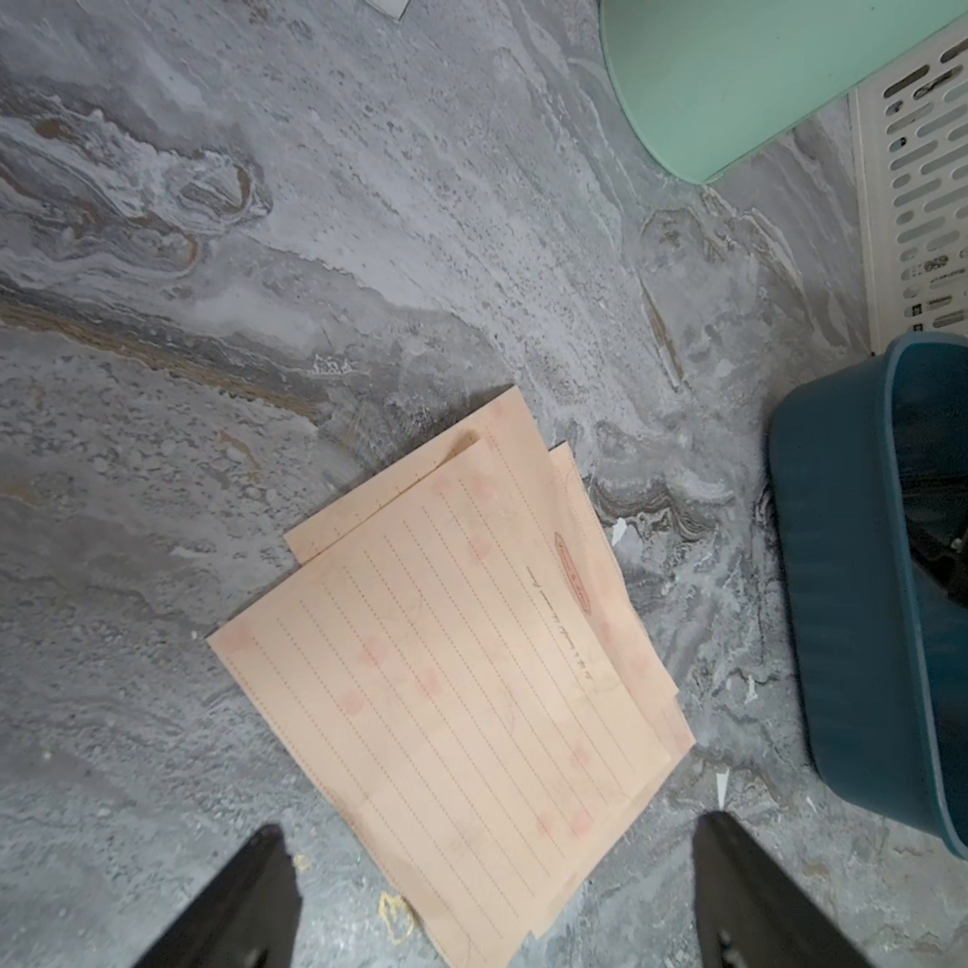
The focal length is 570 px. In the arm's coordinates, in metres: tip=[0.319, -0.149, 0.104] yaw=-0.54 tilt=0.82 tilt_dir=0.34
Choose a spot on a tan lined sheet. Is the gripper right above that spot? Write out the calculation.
Tan lined sheet: pixel (433, 683)
Going straight down, the gripper lands at: (326, 735)
Gap right in the image ≈ 0.036 m
Gap up in the image ≈ 0.011 m
Image right, in the arm's axes = (cos(yaw), sin(yaw)) = (cos(-0.54), sin(-0.54)) = (0.858, -0.514)
Image up, in the arm's axes = (-sin(yaw), cos(yaw)) = (0.514, 0.858)
Move = gap right × image right + gap up × image up = 0.036 × (0.858, -0.514) + 0.011 × (0.514, 0.858) = (0.037, -0.009) m
New position = tip + move = (0.319, -0.149) + (0.037, -0.009) = (0.356, -0.158) m
Distance to move = √(0.037² + (-0.009)²) = 0.038 m
Lined up (within 0.02 m)? 0.038 ≥ 0.02, so no
